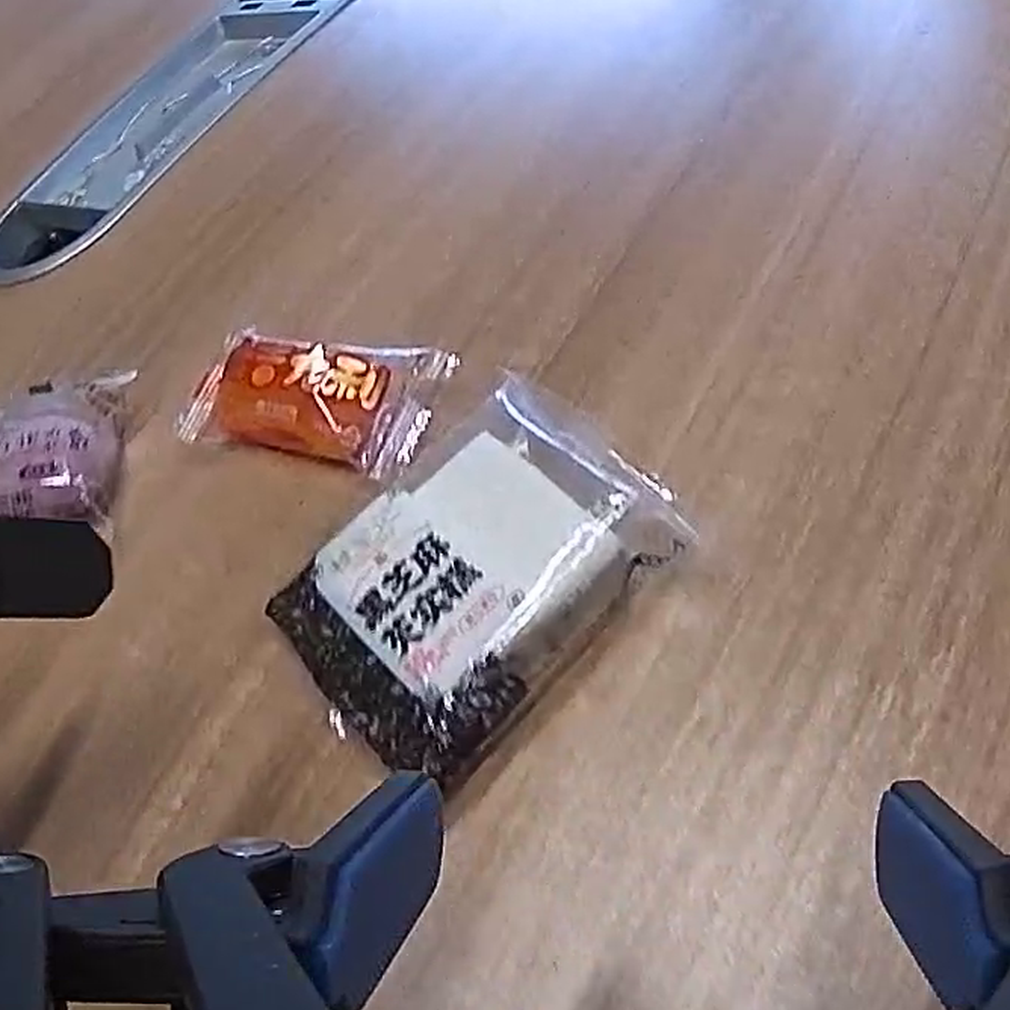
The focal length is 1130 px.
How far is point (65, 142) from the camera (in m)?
0.477
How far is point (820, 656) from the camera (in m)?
0.239
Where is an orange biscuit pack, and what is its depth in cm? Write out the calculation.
Location: (310, 398)
Opposite edges: (305, 456), (328, 342)
Apparent size = √((328 - 305)² + (456 - 342)²) = 116 px
Actual size ≈ 3.2 cm
Depth = focal length · actual size / apparent size = 1130 · 3.2 / 116 = 31.2 cm
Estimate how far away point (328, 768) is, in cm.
24.4
